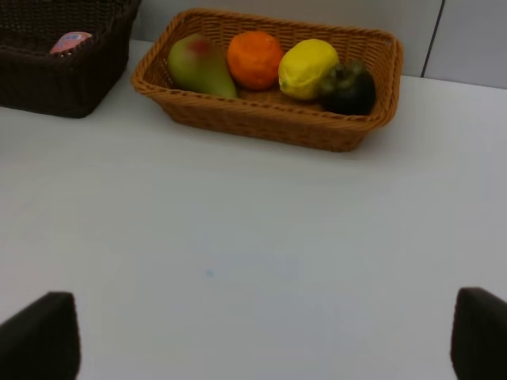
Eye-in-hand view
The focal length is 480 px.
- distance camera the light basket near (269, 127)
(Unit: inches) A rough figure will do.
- 21 in
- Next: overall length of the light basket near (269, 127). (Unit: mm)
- 296 mm
